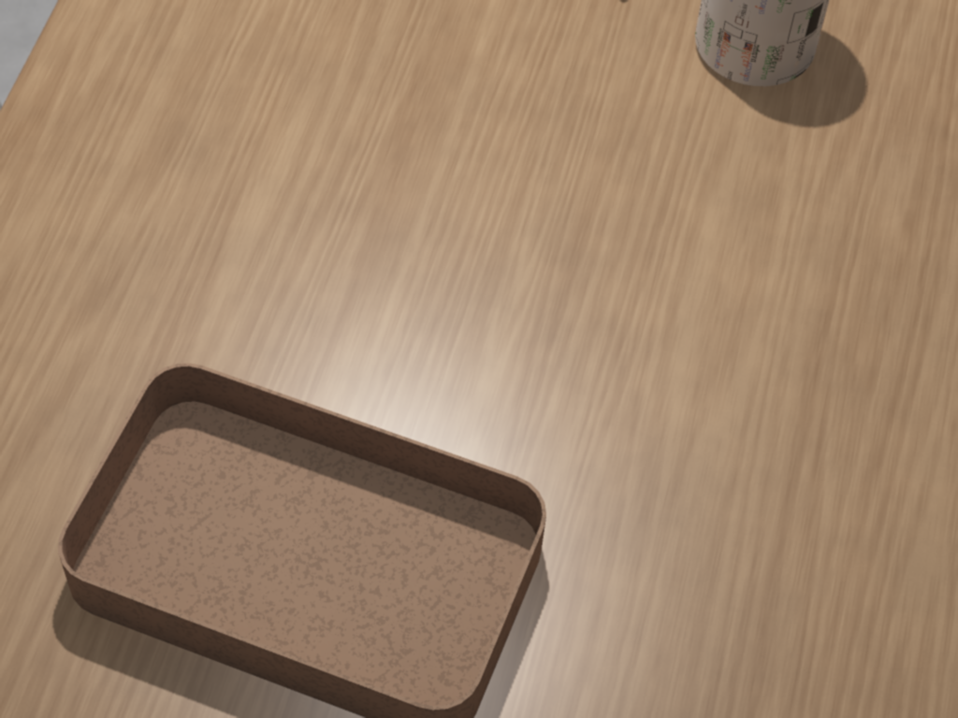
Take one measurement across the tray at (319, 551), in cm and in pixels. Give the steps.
Physical size ≈ 24.1 cm
Edge pixels: (97, 467), (513, 624)
Size in pixels = sqrt((513 - 97)^2 + (624 - 467)^2) = 445 px
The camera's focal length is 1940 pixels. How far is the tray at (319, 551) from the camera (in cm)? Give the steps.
Distance from the camera = focal length * physical size / size in pixels = 1940 * 24.1 / 445 = 105.1 cm
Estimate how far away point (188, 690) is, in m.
1.025
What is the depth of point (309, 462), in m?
1.100
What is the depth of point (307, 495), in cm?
108.8
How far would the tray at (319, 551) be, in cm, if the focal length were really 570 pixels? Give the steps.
Distance from the camera = focal length * physical size / size in pixels = 570 * 24.1 / 445 = 30.9 cm
